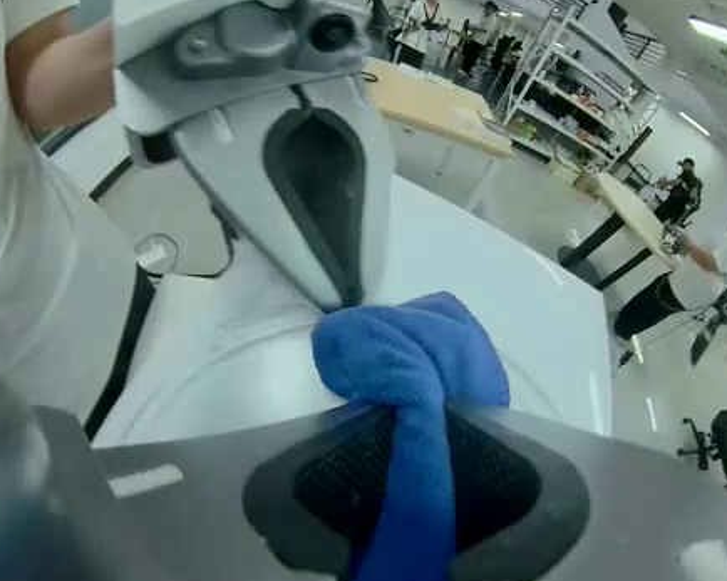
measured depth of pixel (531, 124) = 250 centimetres
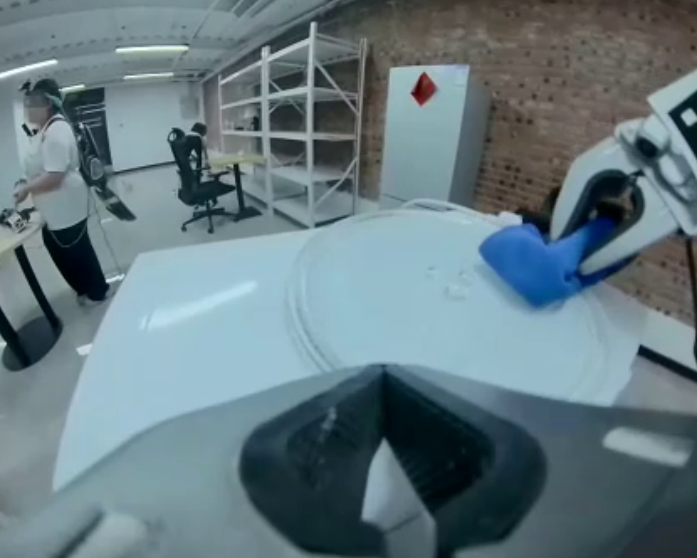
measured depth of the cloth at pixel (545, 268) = 16 centimetres
